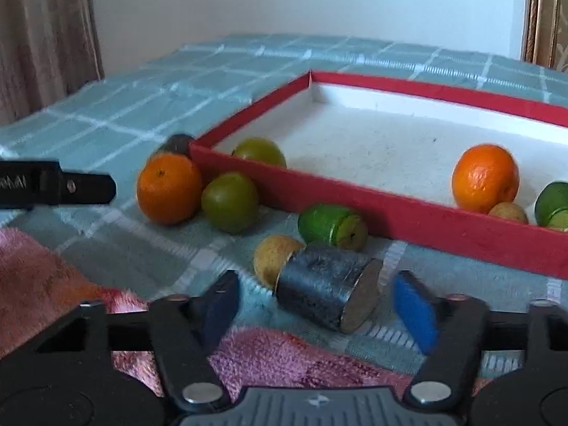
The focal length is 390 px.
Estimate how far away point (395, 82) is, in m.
0.345
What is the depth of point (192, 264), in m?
0.194
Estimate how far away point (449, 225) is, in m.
0.181
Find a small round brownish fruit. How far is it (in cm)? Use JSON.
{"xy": [507, 211], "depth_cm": 18.4}
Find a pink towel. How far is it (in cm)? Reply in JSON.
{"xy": [16, 281], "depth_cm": 15.3}
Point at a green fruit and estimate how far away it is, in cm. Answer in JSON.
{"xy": [230, 199], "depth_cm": 20.4}
